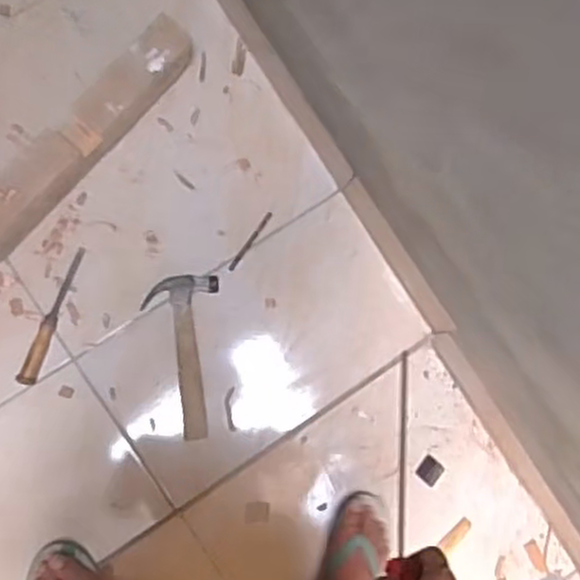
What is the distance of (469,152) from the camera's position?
79.9 centimetres

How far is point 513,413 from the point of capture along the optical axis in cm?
113.2

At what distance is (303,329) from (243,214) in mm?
210

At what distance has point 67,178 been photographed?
1.187 metres

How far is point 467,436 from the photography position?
1.277 m

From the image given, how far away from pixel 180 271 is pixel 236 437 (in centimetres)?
27.4

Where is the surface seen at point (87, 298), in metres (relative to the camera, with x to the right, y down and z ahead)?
(-0.308, 0.013, 1.174)

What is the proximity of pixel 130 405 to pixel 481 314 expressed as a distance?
0.545 m

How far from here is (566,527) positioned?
1.236 metres

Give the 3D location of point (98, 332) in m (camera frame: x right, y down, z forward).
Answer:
(-0.291, 0.065, 1.170)

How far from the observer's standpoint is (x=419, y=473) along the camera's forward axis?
4.112 ft

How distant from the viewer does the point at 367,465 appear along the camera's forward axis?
4.092 feet

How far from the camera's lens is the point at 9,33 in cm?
120.4

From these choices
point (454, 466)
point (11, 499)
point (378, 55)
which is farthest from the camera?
point (454, 466)

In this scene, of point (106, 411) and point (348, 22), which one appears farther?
point (106, 411)

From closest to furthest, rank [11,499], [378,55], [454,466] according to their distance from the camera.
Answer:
[378,55] < [11,499] < [454,466]

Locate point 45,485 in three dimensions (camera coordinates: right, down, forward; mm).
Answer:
(-365, 295, 1152)

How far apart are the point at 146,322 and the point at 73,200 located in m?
0.220

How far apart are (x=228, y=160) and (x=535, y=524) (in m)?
0.807

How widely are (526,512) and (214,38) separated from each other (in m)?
0.947

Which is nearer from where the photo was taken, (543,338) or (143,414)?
(543,338)

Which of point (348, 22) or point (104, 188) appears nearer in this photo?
point (348, 22)

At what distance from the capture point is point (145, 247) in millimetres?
1179
